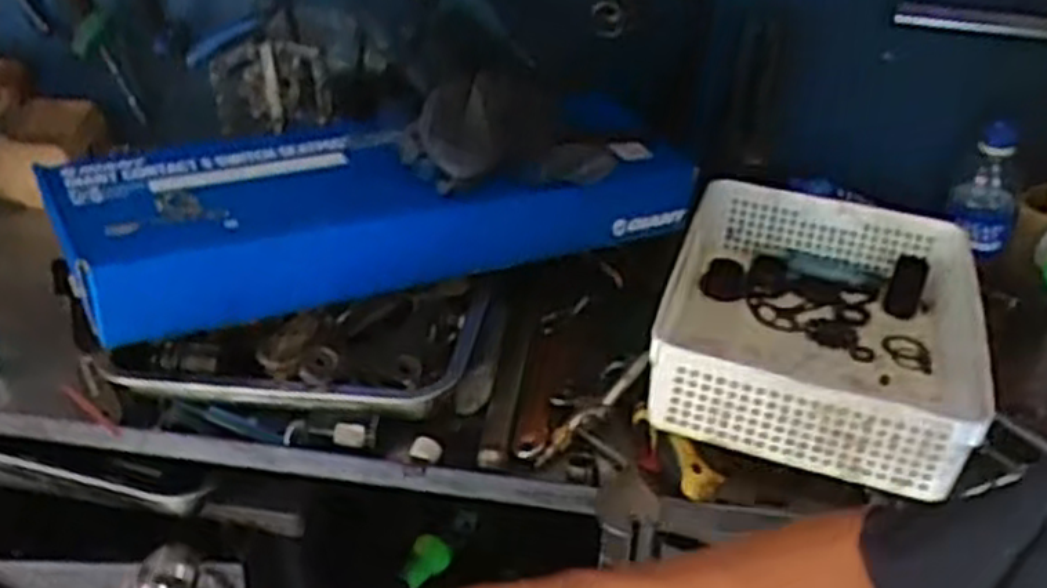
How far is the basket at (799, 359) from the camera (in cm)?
89.0
